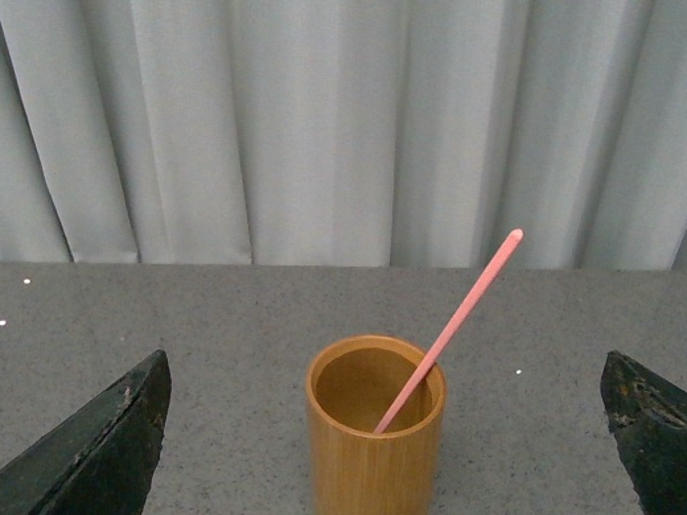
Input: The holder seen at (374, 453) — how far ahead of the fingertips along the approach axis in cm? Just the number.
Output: 11
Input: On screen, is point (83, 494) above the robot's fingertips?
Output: no
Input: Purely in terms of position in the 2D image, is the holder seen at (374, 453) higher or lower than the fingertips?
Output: lower
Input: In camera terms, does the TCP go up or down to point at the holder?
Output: down
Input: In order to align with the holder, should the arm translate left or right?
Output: right
